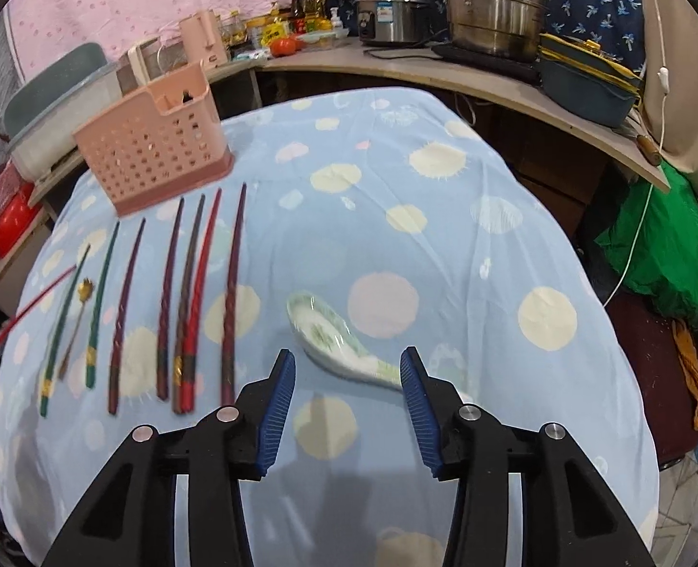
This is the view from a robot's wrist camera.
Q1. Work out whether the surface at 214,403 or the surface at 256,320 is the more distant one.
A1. The surface at 256,320.

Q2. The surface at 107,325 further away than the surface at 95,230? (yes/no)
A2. No.

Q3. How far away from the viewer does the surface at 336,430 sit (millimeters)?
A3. 145 mm.

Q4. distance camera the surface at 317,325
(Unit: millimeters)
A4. 163 mm.

